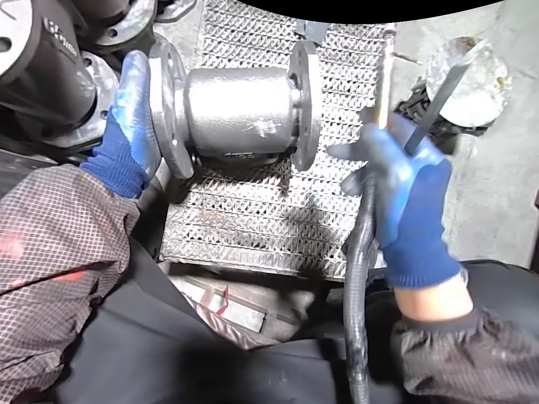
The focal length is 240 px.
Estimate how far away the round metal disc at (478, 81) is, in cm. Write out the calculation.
Endpoints: (467, 36), (467, 127)
True span ≈ 17.1 cm
Span in the image = 127 - 36 = 91 px
Depth = focal length × true span / span in the image = 240 × 17.1 / 91 = 45.1 cm
